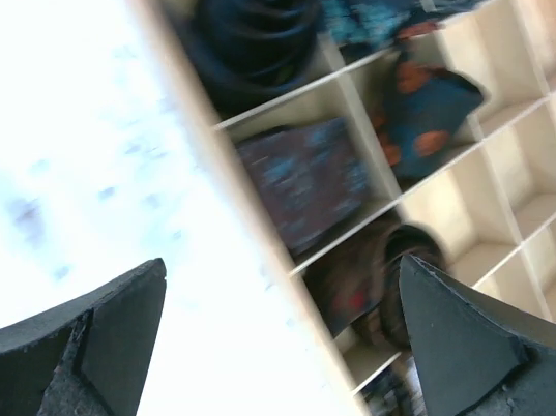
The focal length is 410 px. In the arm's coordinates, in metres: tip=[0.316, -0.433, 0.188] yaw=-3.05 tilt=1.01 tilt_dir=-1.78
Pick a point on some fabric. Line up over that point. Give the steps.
Fabric: pixel (306, 172)
Spot straight below the gripper: (189, 256)
Gap right in the picture ~ 0.056 m
Gap up in the picture ~ 0.054 m
Picture right, in the arm's axes = (cos(yaw), sin(yaw)) = (cos(-3.05), sin(-3.05)) = (-0.996, -0.091)
Picture up, in the arm's axes = (-sin(yaw), cos(yaw)) = (0.091, -0.996)
Move = gap right * picture right + gap up * picture up = 0.056 * (-0.996, -0.091) + 0.054 * (0.091, -0.996) = (-0.051, -0.059) m
Goal = tip + move = (0.316, -0.433) + (-0.051, -0.059) = (0.265, -0.492) m
Length of the move = sqrt((-0.051)**2 + (-0.059)**2) = 0.078 m
Lined up before moving (within 0.02 m)? 0.078 >= 0.02, so no
